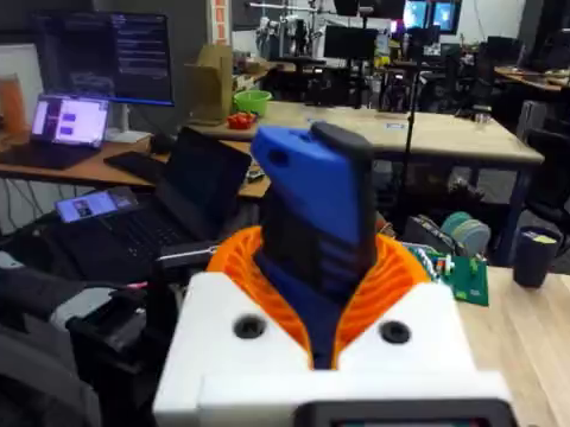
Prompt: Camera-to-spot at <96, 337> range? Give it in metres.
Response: Roughly 0.343 metres from the viewpoint.

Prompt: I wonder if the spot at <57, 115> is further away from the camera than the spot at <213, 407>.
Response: yes

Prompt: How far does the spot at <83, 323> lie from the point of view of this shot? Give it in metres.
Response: The depth is 0.356 metres.

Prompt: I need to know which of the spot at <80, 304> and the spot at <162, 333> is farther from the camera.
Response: My answer is the spot at <80, 304>.

